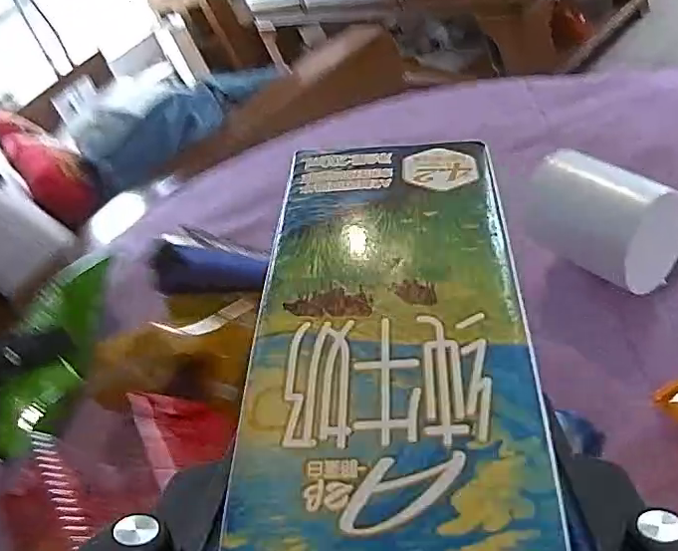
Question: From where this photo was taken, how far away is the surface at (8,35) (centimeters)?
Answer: 267.6

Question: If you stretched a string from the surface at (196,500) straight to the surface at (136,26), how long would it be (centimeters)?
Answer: 349.9

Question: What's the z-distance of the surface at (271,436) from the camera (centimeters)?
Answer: 9.4

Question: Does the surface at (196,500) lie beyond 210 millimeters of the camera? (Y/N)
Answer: N

